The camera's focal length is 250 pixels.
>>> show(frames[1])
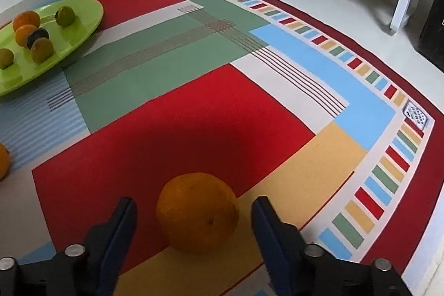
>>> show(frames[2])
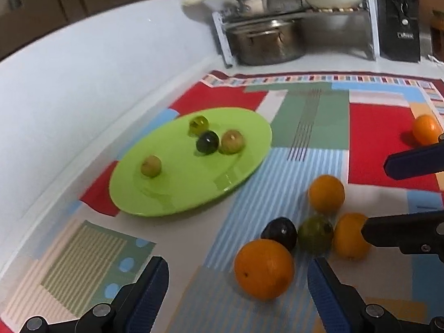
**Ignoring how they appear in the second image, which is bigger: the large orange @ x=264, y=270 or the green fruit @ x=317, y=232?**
large orange

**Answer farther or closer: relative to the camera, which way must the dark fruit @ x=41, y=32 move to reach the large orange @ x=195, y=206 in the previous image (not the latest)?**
closer

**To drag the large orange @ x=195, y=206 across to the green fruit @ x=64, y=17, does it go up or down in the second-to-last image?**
up

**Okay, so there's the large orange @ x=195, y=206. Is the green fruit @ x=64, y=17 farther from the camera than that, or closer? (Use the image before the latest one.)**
farther

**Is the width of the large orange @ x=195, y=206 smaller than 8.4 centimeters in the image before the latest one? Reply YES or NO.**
YES

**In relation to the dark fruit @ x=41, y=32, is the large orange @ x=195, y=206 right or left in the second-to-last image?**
right

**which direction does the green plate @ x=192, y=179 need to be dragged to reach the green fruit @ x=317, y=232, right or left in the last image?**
right

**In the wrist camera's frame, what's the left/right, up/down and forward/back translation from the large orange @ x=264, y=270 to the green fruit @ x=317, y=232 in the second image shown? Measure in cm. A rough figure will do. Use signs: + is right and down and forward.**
(4, -2, 2)

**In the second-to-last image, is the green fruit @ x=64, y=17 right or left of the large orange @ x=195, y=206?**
left

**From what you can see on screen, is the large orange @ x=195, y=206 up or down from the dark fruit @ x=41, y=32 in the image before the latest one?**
down

